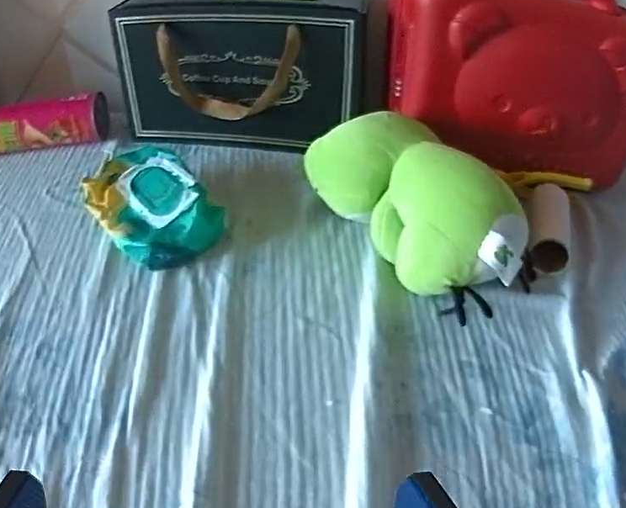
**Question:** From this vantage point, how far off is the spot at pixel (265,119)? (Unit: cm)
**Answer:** 58.4

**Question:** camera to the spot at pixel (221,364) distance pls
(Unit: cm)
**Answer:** 37.8

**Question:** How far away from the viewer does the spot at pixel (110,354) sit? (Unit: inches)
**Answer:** 14.9

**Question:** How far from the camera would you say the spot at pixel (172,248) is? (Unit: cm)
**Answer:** 44.2

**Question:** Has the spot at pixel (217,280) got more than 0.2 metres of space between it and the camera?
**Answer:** Yes

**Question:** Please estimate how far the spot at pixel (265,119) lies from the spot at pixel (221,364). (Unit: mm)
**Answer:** 316

